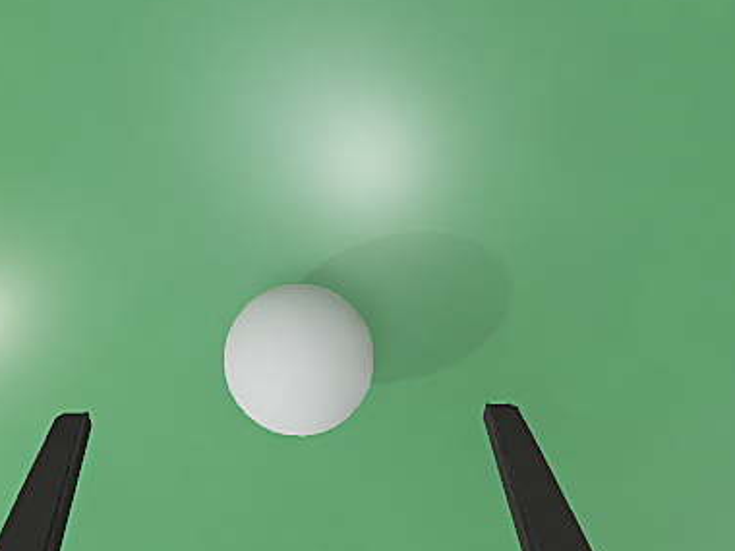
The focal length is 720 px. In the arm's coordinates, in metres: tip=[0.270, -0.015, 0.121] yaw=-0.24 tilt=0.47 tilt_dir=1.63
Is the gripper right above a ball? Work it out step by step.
Ball: at (298, 360)
Where the gripper would land: (348, 225)
Error right in the picture ≈ -0.016 m
Error up in the picture ≈ -0.043 m
Picture right, in the arm's axes = (cos(yaw), sin(yaw)) = (cos(-0.24), sin(-0.24)) = (0.971, -0.238)
Picture up, in the arm's axes = (-sin(yaw), cos(yaw)) = (0.238, 0.971)
Move = error right × picture right + error up × picture up = -0.016 × (0.971, -0.238) + (-0.043) × (0.238, 0.971) = (-0.026, -0.038) m
Goal = tip + move = (0.270, -0.015) + (-0.026, -0.038) = (0.244, -0.053) m
Distance to move = √((-0.026)² + (-0.038)²) = 0.046 m
Lined up (within 0.02 m)? 0.046 ≥ 0.02, so no
